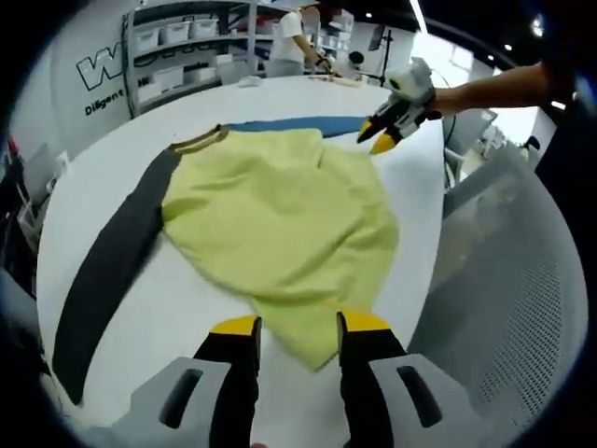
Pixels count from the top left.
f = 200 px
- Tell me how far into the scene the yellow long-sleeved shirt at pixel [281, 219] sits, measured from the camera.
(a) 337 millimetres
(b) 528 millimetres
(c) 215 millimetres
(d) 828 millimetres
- c
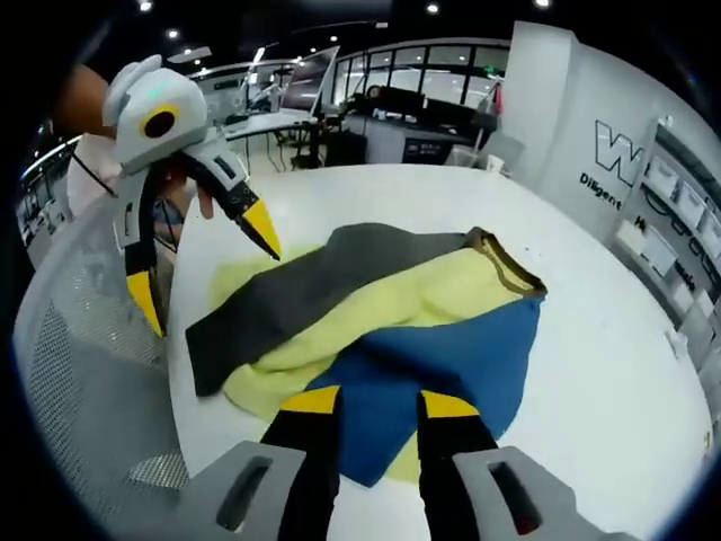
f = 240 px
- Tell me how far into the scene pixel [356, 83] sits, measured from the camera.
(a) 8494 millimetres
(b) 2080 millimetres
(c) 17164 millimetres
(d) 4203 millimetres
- d
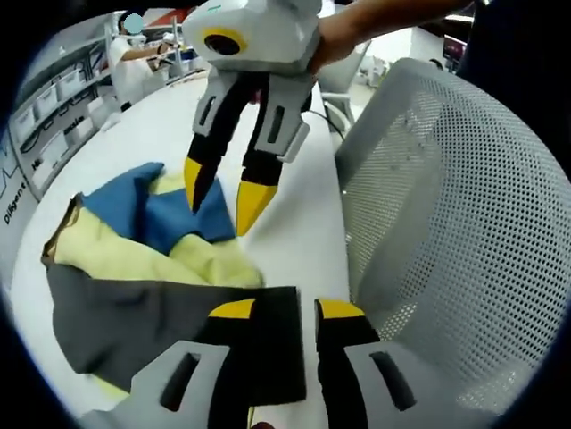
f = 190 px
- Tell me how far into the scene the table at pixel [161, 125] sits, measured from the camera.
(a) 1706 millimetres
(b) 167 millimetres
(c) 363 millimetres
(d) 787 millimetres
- c
